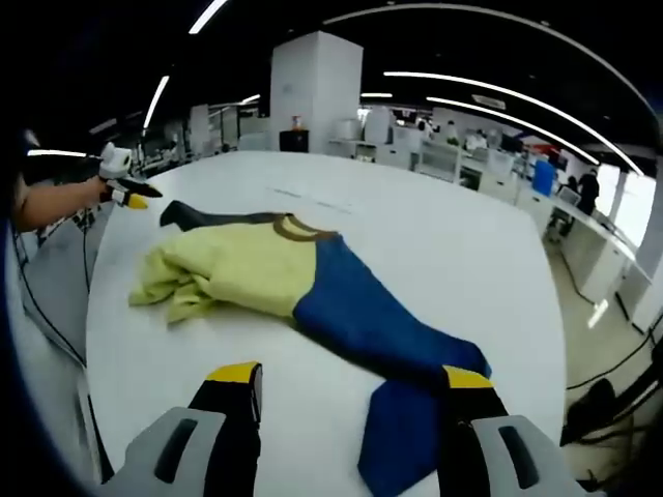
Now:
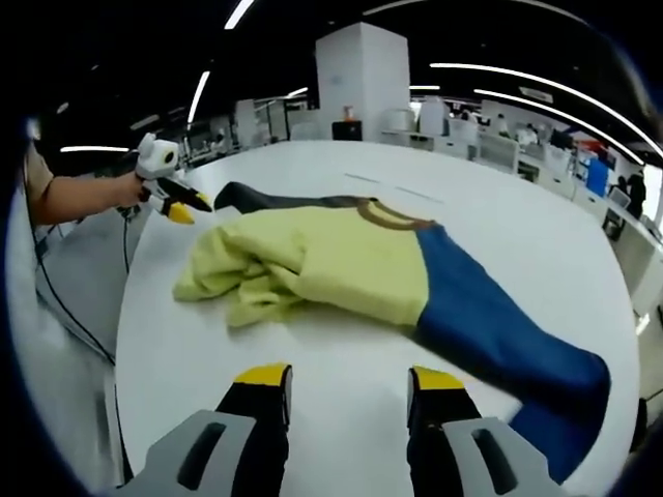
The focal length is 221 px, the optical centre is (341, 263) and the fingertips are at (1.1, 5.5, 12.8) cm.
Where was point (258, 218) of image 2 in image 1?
[192, 237]
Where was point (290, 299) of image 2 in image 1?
[208, 300]
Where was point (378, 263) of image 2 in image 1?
[273, 270]
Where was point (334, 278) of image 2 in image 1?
[235, 282]
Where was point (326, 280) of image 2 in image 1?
[230, 284]
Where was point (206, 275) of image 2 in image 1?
[151, 285]
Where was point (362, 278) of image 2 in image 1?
[255, 282]
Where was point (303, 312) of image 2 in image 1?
[218, 309]
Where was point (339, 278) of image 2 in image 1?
[239, 282]
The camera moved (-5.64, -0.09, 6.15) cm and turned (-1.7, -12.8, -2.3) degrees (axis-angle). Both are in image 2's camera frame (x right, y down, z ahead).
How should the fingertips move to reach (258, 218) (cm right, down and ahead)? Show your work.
Same point in image 1: (192, 237)
Lens distortion: too large to triangulate
Estimated depth: about 21.6 cm
Right of the camera: about -8.7 cm
Down from the camera: about -4.7 cm
From the fingertips = (right, down, depth) - fingertips = (-8.7, -4.7, 21.6) - (1.1, 5.5, 12.8) = (-9.8, -10.2, 8.8) cm
Between the fingers? no
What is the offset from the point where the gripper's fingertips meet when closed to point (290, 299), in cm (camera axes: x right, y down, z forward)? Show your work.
Same point in image 1: (208, 300)
Lens distortion: too large to triangulate
Estimated depth: about 18.2 cm
Right of the camera: about -4.3 cm
Down from the camera: about 3.1 cm
From the fingertips = (right, down, depth) - fingertips = (-4.3, 3.1, 18.2) - (1.1, 5.5, 12.8) = (-5.4, -2.4, 5.4) cm
Between the fingers? no
